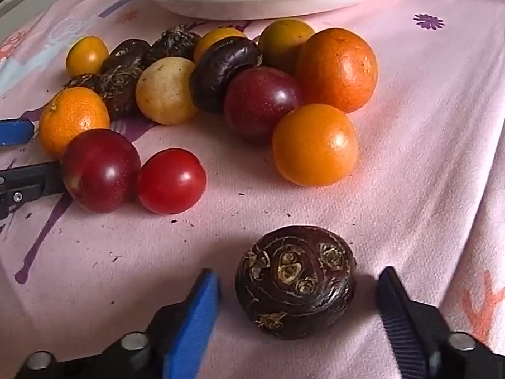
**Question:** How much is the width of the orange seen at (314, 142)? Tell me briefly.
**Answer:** Measured across, the orange seen at (314, 142) comes to 3.5 centimetres.

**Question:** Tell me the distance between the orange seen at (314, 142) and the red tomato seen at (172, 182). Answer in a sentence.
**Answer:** The real-world distance between the orange seen at (314, 142) and the red tomato seen at (172, 182) is approximately 6.1 centimetres.

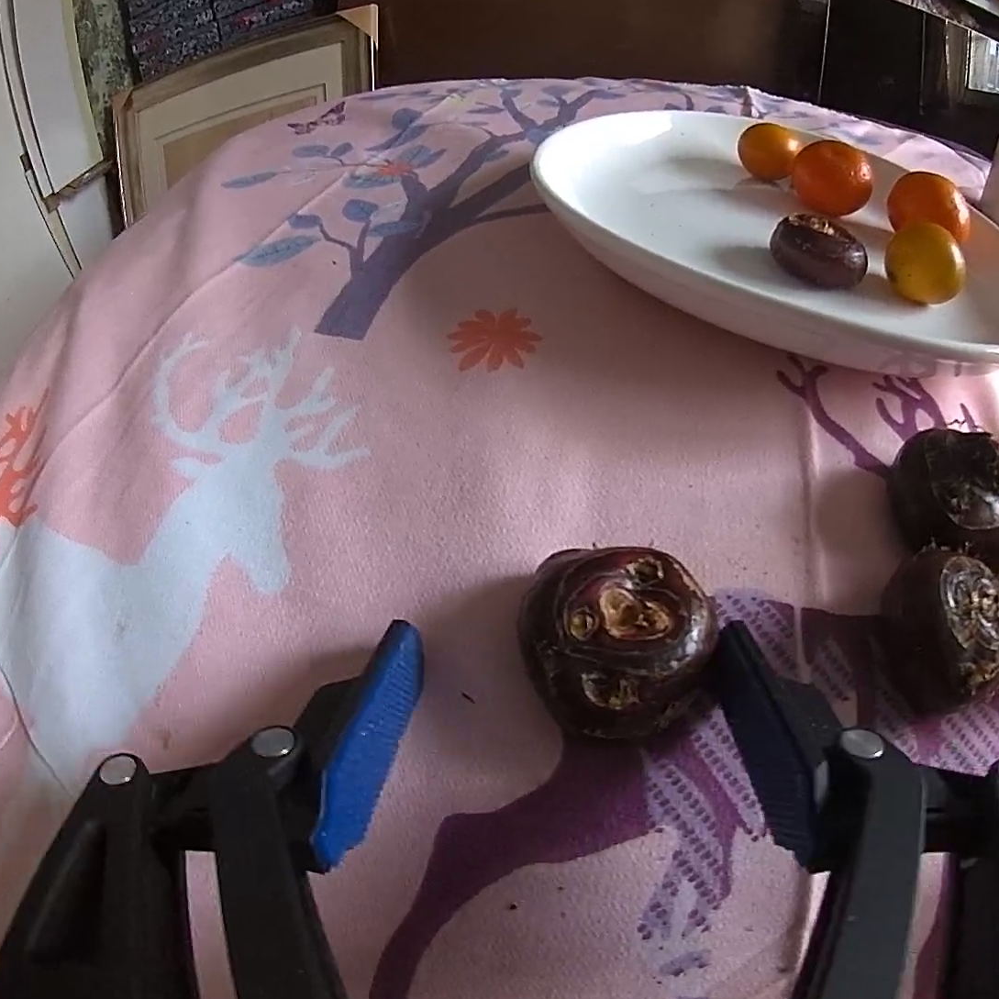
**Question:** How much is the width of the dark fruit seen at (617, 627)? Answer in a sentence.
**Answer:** Measured across, the dark fruit seen at (617, 627) comes to 3.9 centimetres.

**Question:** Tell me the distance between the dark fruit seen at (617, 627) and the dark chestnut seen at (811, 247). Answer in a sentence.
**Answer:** The real-world distance between the dark fruit seen at (617, 627) and the dark chestnut seen at (811, 247) is approximately 17.3 centimetres.

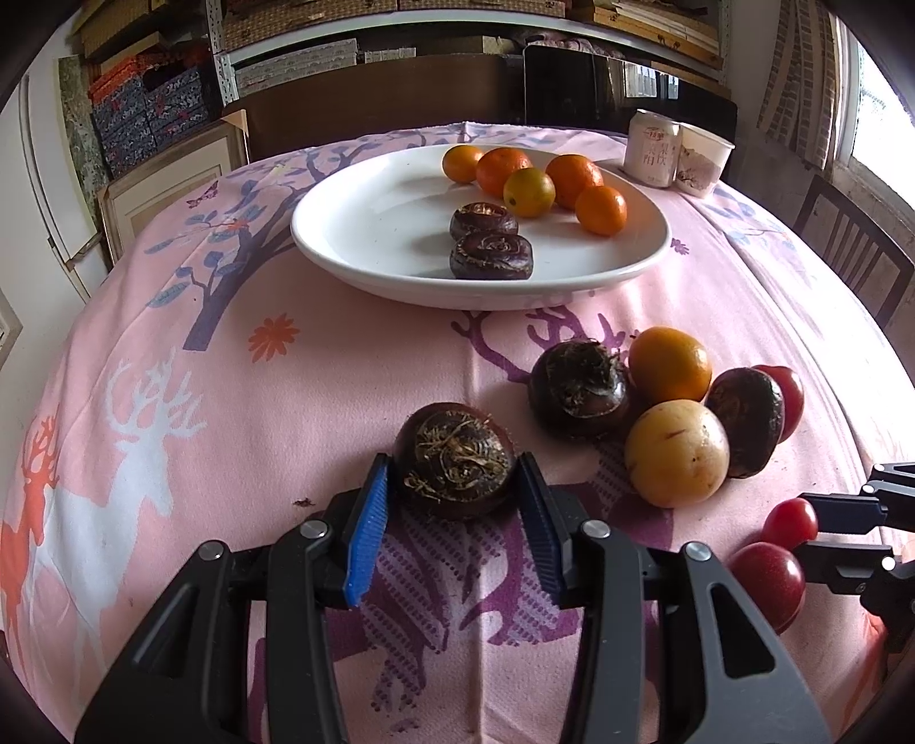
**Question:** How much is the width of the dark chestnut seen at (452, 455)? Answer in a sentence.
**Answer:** Measured across, the dark chestnut seen at (452, 455) comes to 3.8 centimetres.

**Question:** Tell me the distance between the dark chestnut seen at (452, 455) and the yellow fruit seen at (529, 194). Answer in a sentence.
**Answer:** The real-world distance between the dark chestnut seen at (452, 455) and the yellow fruit seen at (529, 194) is approximately 19.1 centimetres.

